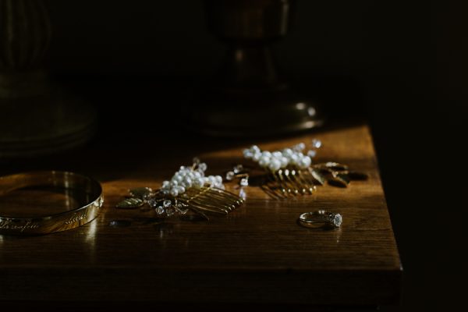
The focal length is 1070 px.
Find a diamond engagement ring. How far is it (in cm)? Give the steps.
Pixel: (320, 219)
Endpoints: (299, 219), (342, 219)
Apparent size = 342 - 299 = 43 px
Physical size ≈ 2.3 cm
Depth = focal length · physical size / apparent size = 1070 · 2.3 / 43 = 57.2 cm
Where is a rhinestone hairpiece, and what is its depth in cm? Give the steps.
Pixel: (293, 171)
Endpoints: (228, 171), (366, 176)
Apparent size = √((366 - 228)² + (176 - 171)²) = 138 px
Physical size ≈ 8.1 cm
Depth = focal length · physical size / apparent size = 1070 · 8.1 / 138 = 62.8 cm
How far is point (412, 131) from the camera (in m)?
0.82
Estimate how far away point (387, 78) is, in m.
0.81
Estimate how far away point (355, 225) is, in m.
0.55
